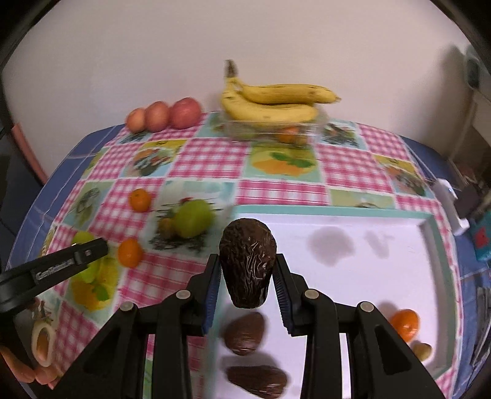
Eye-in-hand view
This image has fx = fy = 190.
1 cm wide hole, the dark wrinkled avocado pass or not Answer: nope
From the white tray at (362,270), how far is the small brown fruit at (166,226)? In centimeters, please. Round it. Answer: 23 cm
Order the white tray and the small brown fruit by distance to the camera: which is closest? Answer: the white tray
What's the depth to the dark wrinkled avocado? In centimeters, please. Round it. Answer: 10 cm
